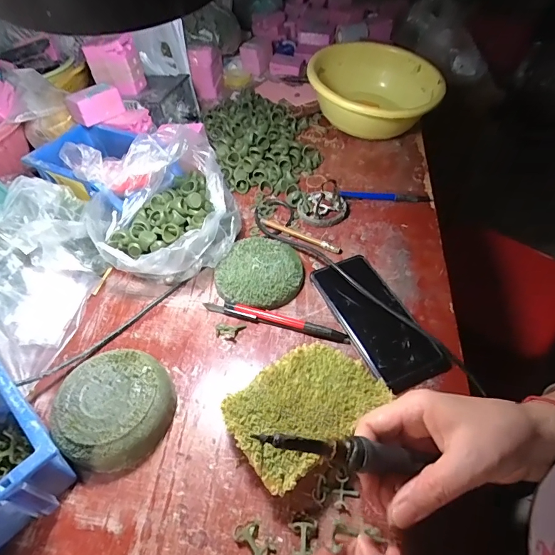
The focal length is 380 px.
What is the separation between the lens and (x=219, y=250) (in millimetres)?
466

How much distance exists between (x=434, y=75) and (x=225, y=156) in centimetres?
41.2

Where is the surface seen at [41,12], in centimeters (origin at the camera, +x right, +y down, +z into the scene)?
(-11.8, -13.2, 19.1)

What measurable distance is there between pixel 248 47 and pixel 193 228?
0.60m

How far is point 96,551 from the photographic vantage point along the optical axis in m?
0.30

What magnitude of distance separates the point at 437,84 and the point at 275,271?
0.47m

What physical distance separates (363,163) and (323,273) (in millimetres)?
258

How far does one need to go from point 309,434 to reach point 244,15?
3.439ft

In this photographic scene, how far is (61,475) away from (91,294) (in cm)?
21.4

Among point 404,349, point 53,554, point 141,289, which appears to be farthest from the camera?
point 141,289

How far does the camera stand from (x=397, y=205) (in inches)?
22.23

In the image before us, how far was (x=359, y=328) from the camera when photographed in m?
0.41

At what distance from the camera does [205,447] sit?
1.153 feet

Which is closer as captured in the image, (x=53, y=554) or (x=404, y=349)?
(x=53, y=554)

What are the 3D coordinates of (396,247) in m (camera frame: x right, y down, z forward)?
(0.158, -0.040, 0.512)

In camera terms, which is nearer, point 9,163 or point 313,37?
point 9,163

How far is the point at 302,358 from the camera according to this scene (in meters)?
0.36

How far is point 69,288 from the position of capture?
467 mm

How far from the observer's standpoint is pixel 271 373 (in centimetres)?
35.1

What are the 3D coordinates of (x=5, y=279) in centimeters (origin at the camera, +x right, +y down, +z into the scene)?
(-31.4, 0.3, 44.3)

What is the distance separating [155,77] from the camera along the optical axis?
684 millimetres

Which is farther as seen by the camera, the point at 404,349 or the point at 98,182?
the point at 98,182

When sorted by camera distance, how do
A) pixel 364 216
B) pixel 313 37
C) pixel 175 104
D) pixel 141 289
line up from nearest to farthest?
pixel 141 289 → pixel 364 216 → pixel 175 104 → pixel 313 37
